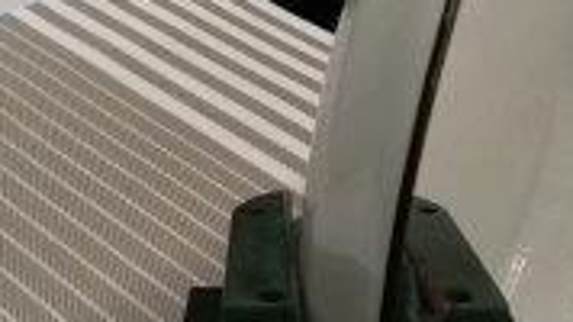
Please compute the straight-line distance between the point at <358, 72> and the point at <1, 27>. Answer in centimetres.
roughly 37.0 cm
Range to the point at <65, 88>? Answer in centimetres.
Approximately 36.6 cm.
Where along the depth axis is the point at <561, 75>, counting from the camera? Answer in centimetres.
It's roughly 18.0 cm from the lens.
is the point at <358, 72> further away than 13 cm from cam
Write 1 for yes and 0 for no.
0
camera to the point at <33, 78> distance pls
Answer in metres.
About 0.368 m from the camera.
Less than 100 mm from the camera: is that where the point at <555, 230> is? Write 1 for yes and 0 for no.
0
